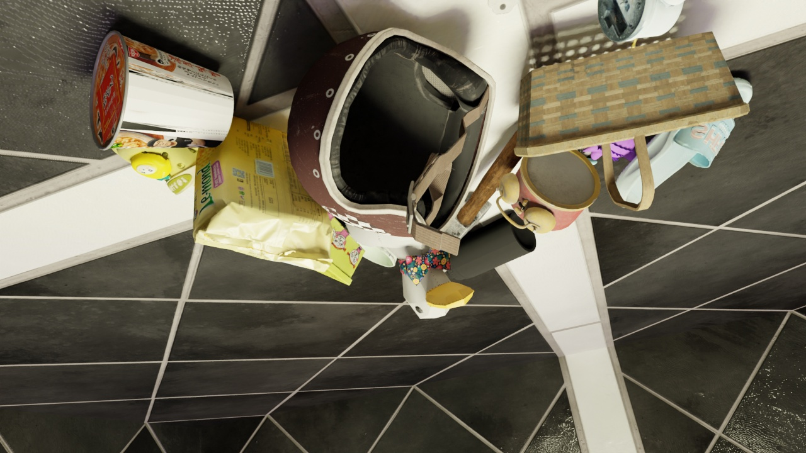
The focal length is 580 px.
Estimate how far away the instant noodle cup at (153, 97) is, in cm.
64.2
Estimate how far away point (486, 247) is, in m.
1.14
